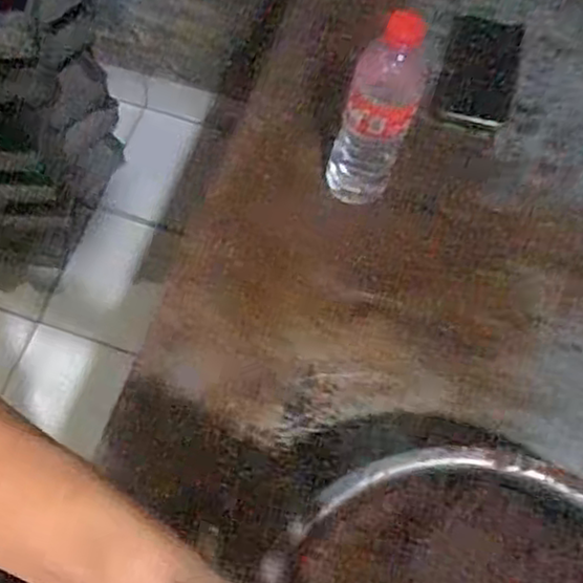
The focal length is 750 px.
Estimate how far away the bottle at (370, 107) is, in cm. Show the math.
Edge pixels: (413, 10), (348, 203)
Physical size: about 20.0 cm
Apparent size = sqrt((413 - 348)^2 + (203 - 10)^2) = 204 px
Depth = focal length * physical size / apparent size = 750 * 20.0 / 204 = 73.5 cm
